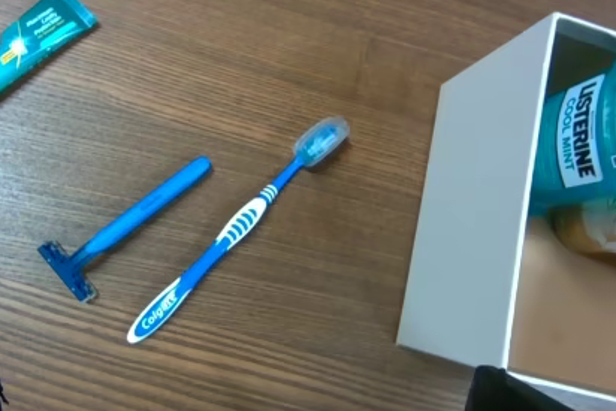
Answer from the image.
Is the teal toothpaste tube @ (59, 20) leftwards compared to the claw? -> Yes.
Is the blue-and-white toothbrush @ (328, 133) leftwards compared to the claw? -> No.
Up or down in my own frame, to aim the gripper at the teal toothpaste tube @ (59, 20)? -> Up.
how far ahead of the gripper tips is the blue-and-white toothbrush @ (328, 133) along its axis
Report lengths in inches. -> 8.9 in.
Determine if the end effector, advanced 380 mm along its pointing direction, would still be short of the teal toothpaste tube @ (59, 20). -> No.
